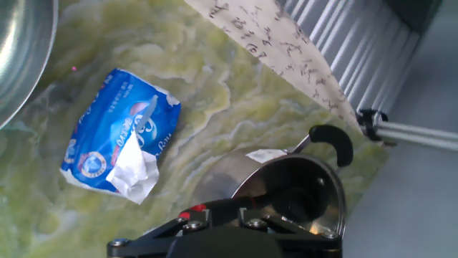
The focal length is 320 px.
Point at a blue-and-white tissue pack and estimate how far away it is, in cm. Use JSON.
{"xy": [124, 128], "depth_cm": 39.3}
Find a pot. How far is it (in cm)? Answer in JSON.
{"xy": [255, 171], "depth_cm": 39.7}
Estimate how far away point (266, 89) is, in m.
0.548
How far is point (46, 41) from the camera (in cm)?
26.5
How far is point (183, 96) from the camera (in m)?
0.471
